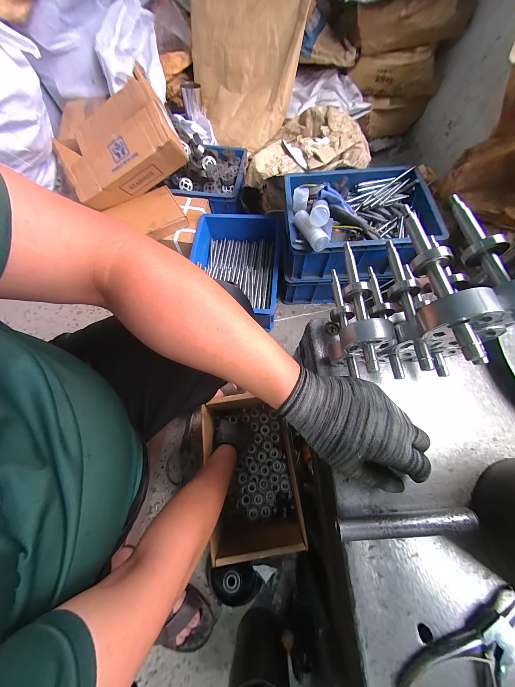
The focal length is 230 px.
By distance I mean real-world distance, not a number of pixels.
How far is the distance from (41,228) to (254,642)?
808 mm

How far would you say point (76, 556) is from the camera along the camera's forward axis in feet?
0.761

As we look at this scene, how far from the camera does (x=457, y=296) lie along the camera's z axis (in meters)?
0.171

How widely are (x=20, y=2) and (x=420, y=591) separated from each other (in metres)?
1.810

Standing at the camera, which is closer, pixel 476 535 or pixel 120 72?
pixel 476 535

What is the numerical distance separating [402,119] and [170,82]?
3.619ft

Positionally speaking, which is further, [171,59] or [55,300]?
[171,59]

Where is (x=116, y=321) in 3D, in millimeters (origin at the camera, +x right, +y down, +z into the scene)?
(-243, -38, 394)

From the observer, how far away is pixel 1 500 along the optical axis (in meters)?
0.186

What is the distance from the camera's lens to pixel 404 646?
0.707ft

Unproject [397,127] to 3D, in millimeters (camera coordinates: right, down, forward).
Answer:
(679, -1045, 1110)

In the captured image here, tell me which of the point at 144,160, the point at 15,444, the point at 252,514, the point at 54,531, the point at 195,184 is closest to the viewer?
the point at 15,444

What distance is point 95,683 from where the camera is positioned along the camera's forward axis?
0.177m

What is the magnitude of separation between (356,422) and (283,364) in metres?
0.092

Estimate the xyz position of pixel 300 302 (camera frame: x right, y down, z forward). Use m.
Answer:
(0.163, -0.153, 0.859)

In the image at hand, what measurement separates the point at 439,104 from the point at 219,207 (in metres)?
1.038

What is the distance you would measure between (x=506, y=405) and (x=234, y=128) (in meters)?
1.294

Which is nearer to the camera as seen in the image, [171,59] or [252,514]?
[252,514]

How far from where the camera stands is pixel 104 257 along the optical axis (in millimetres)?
202

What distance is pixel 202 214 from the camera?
85.5 centimetres

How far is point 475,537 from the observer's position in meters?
0.233

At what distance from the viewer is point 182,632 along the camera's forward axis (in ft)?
1.725

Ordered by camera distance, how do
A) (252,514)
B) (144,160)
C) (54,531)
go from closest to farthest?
(54,531) < (252,514) < (144,160)
